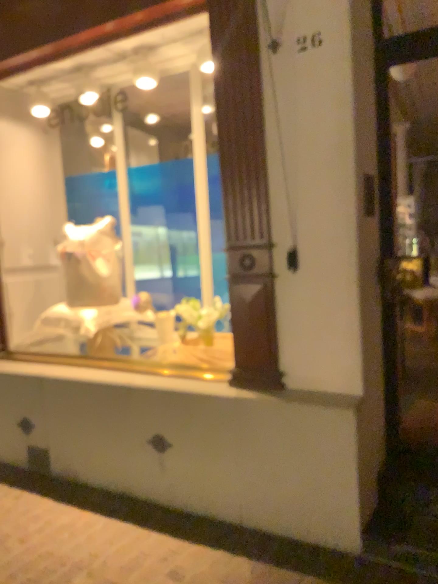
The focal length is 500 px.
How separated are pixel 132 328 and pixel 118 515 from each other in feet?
4.44

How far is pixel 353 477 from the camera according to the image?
2.25m

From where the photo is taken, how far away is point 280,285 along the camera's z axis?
2475mm

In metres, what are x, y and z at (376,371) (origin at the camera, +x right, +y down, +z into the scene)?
(0.84, 0.46, 2.64)

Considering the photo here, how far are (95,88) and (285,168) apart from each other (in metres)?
2.06

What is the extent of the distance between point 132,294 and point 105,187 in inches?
35.9

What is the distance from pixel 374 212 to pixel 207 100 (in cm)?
149

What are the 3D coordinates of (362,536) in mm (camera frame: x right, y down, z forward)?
(672, 1164, 2305)

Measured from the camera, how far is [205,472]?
2635 millimetres

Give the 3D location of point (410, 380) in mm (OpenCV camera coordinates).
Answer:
(1562, 773, 4023)

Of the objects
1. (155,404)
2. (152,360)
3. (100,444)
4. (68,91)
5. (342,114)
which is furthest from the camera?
(68,91)

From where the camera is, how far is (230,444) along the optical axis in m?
2.54

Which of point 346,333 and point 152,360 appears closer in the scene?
point 346,333

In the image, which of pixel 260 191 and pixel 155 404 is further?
pixel 155 404

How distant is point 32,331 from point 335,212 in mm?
2627

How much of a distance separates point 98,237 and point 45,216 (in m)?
0.83

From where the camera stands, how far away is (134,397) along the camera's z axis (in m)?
2.82

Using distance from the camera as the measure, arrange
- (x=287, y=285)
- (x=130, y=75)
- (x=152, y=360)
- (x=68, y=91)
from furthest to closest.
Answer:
(x=68, y=91) > (x=130, y=75) > (x=152, y=360) > (x=287, y=285)

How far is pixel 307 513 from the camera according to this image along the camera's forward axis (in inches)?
92.5

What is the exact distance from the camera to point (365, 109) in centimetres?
248

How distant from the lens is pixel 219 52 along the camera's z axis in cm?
248

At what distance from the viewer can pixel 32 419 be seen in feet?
10.8

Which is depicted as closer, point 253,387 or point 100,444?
point 253,387
